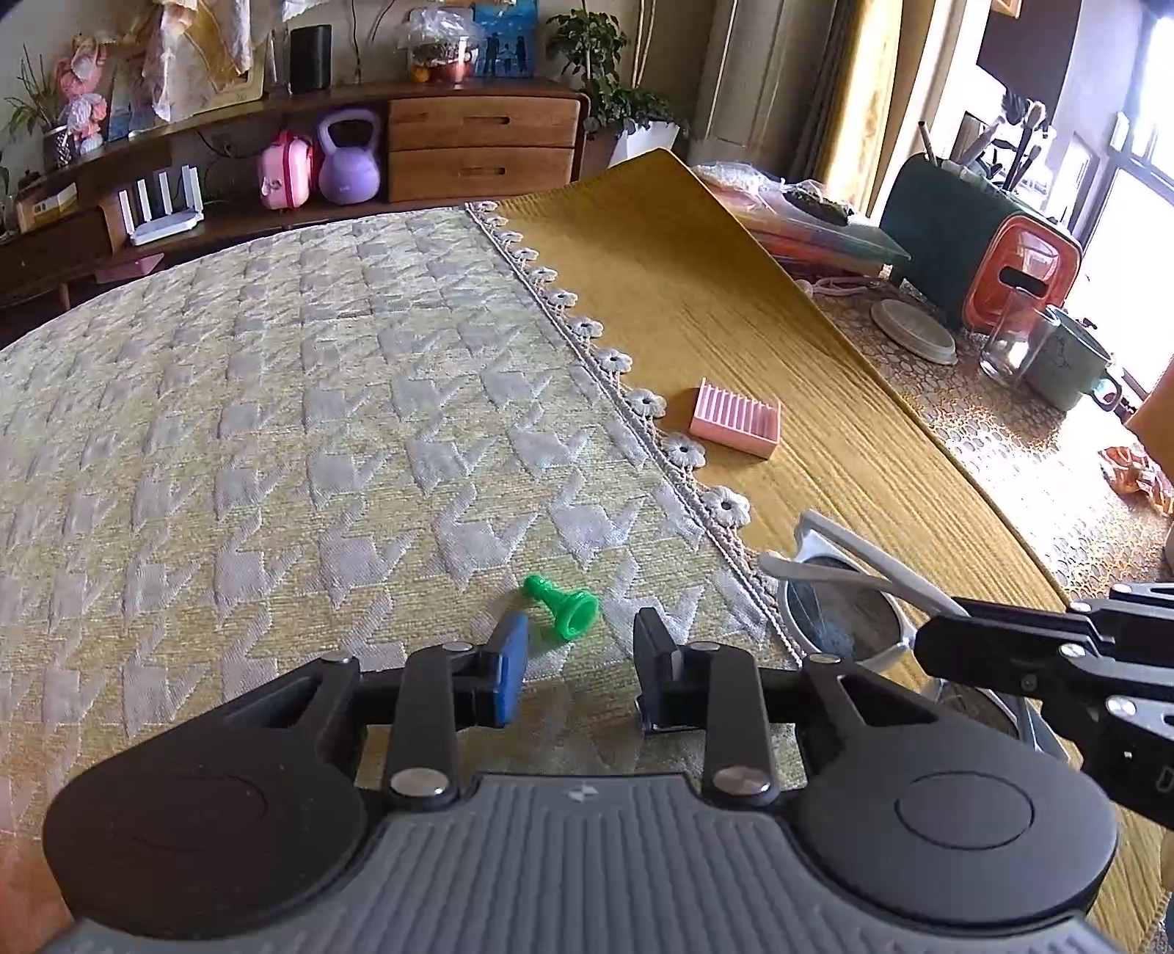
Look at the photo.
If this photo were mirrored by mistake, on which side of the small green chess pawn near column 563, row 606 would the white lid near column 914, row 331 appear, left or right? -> left
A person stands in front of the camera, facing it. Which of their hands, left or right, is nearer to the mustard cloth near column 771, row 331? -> left
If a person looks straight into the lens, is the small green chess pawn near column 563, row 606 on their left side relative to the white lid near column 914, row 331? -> no
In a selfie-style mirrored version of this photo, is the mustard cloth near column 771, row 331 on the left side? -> yes
